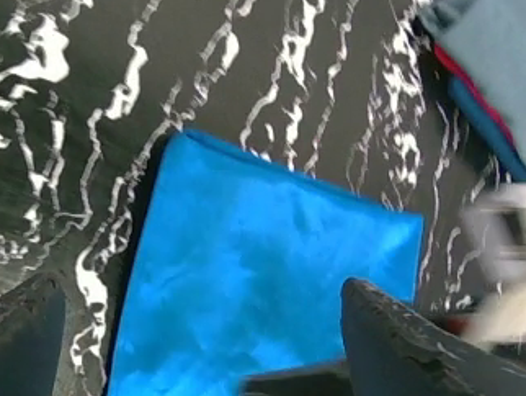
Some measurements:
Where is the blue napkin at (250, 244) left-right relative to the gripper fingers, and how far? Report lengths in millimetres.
Right by 25 millimetres.
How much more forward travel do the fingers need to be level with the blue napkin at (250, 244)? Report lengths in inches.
7.1 inches.
